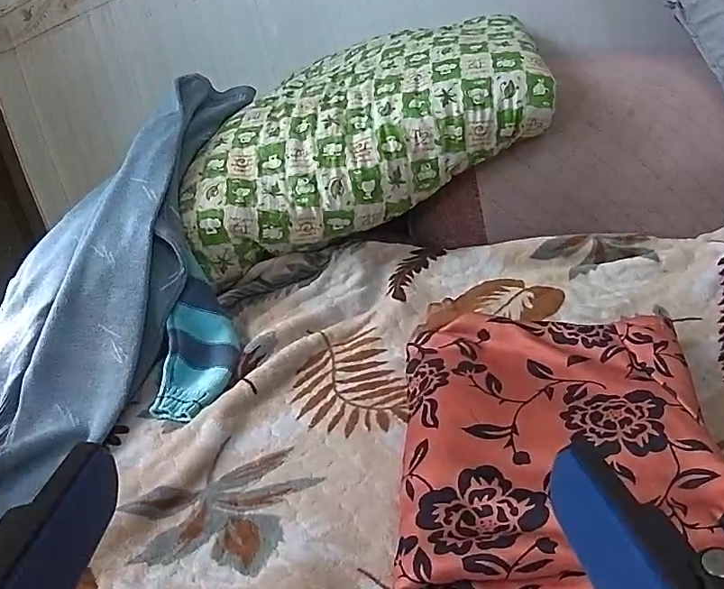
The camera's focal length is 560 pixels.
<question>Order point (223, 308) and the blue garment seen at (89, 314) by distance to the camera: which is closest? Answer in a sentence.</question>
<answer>For point (223, 308) versus the blue garment seen at (89, 314), closer to the camera is the blue garment seen at (89, 314).</answer>
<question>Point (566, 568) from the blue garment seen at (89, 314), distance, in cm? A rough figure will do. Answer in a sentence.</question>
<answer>The distance separating point (566, 568) and the blue garment seen at (89, 314) is roughly 54 centimeters.</answer>
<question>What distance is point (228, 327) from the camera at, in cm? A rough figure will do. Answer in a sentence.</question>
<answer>From the viewpoint of this photo, point (228, 327) is 62 centimeters away.</answer>
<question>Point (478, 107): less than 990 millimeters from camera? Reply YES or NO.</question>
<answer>YES</answer>
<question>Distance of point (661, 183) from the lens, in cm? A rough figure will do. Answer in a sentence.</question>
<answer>Along the camera's viewing axis, point (661, 183) is 66 centimeters out.</answer>
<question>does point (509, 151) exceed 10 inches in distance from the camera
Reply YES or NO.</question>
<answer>YES</answer>
